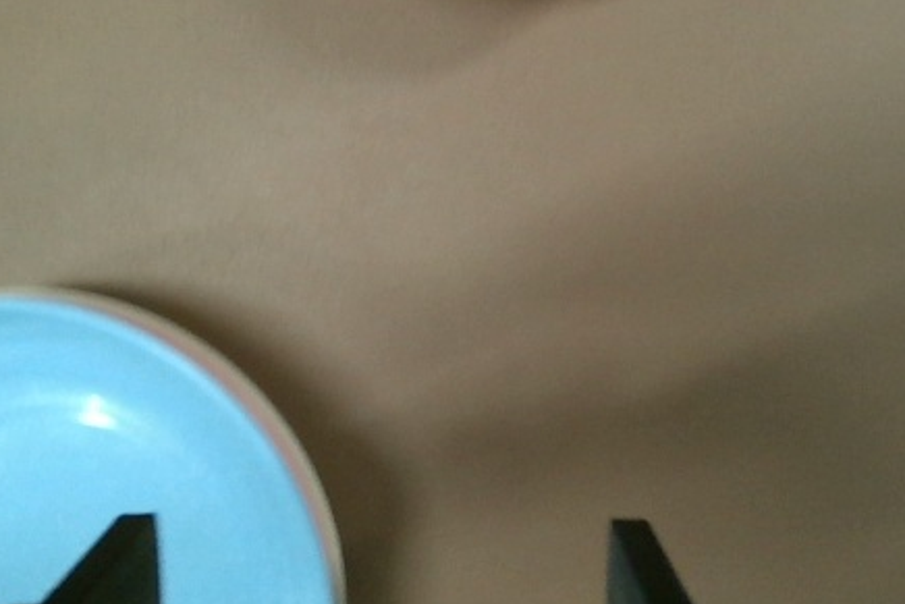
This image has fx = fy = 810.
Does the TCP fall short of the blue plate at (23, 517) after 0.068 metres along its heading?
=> yes
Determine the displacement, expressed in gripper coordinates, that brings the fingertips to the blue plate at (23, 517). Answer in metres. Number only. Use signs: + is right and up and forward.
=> (-0.132, -0.044, 0.105)
